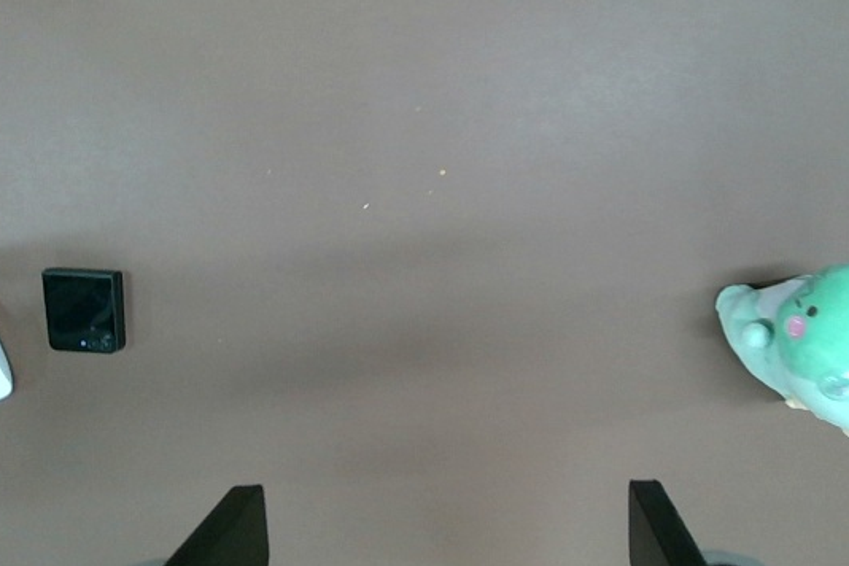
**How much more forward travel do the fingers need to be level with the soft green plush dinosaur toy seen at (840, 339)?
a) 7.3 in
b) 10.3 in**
b

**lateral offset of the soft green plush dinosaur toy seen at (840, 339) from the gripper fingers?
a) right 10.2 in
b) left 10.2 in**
a

